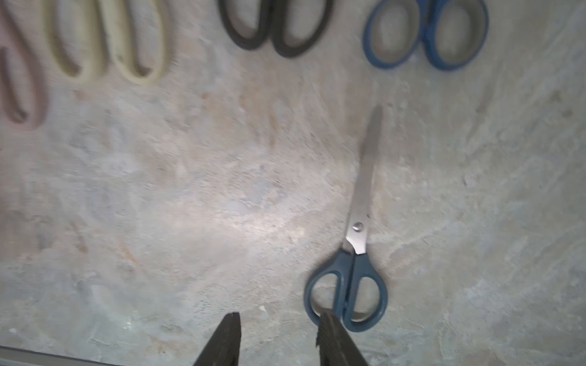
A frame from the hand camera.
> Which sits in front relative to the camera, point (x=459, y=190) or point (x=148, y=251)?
Point (x=459, y=190).
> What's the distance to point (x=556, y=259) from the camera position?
18.1 cm.
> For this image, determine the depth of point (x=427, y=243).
18.2 cm.
